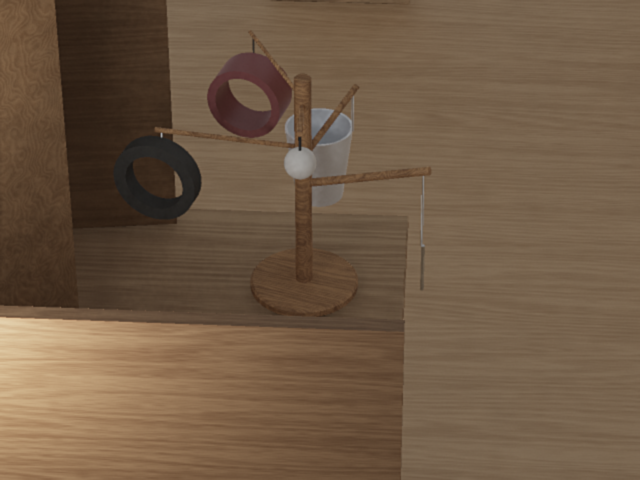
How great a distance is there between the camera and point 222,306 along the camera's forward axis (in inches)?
118.64

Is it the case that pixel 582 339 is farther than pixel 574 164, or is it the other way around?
pixel 574 164

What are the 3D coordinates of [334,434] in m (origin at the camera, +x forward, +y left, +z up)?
(2.441, -0.015, -0.205)

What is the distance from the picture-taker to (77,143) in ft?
10.077

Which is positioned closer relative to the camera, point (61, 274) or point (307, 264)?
point (61, 274)

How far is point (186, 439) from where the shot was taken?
2458mm

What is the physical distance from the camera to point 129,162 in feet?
9.383

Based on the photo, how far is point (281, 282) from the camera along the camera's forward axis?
303.2 centimetres

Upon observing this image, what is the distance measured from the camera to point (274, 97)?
9.567ft

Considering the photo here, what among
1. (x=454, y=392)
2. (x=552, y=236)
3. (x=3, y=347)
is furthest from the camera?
(x=552, y=236)

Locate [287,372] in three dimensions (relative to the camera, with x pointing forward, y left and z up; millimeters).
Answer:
(2396, 34, -137)

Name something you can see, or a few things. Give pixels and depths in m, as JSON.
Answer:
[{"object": "ball", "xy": [300, 163], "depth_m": 2.815}]

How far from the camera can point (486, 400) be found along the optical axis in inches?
157.82

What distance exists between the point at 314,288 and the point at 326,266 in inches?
2.00

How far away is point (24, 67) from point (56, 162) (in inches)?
5.89

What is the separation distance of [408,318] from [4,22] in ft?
5.710

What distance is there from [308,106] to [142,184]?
13.55 inches

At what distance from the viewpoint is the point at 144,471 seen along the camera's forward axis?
2.488 metres
